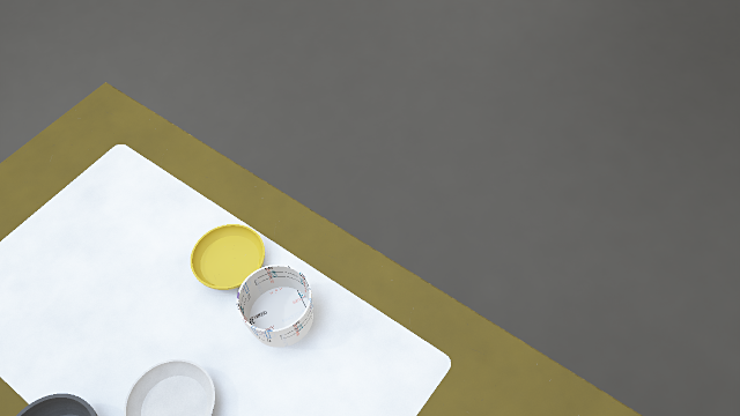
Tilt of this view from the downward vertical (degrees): 35°
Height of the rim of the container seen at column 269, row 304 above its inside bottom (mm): 33 mm
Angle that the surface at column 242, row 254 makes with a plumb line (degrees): 90°
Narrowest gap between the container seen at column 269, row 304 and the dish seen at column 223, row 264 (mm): 14 mm
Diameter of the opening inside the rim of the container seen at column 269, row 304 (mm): 58 mm
